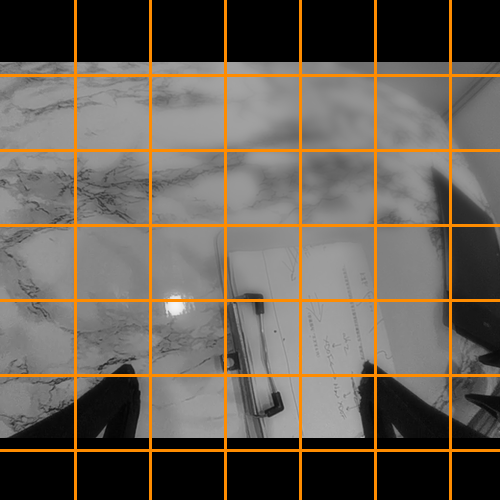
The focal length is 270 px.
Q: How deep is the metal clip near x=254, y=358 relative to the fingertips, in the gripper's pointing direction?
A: 0.077 metres in the pointing direction.
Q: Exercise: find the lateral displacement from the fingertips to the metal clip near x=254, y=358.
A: 0.004 metres to the right to line up with the metal clip near x=254, y=358.
